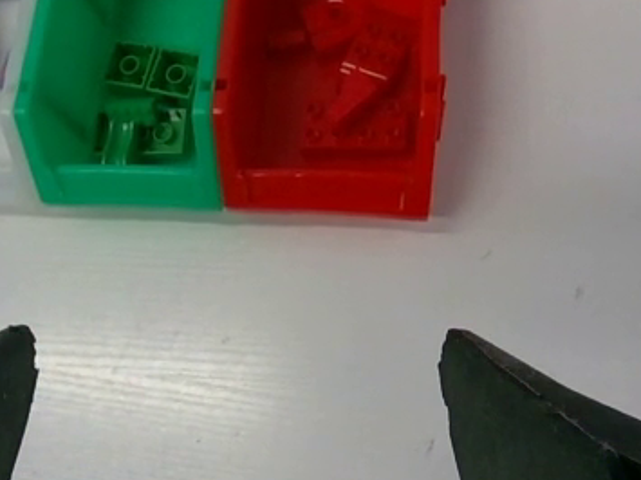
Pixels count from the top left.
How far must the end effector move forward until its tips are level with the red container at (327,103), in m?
0.28m.
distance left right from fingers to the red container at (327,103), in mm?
Right 45mm.
